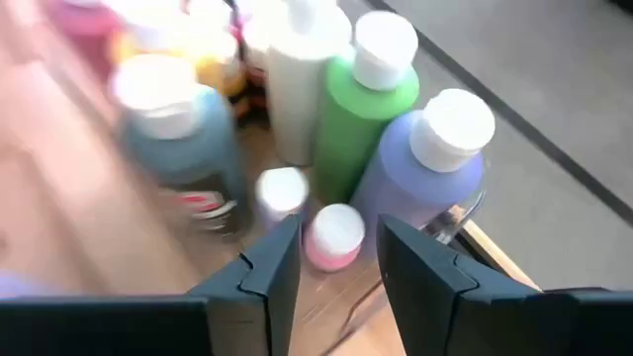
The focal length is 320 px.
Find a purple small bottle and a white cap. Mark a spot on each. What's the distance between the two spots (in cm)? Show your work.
Purple small bottle: pixel (422, 174), depth ~ 14.1 cm
White cap: pixel (453, 127), depth ~ 12.2 cm
Difference in the image plane ~ 1.9 cm
Depth difference = 14.1 - 12.2 = 1.9 cm
Distance = sqrt(difference in the image plane**2 + depth difference**2) = sqrt(1.9**2 + 1.9**2) = 2.7 cm
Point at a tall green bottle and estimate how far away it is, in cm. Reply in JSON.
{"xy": [372, 85], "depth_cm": 15.7}
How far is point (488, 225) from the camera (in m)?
1.197
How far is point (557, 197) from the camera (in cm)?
126.8
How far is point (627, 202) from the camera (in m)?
1.281
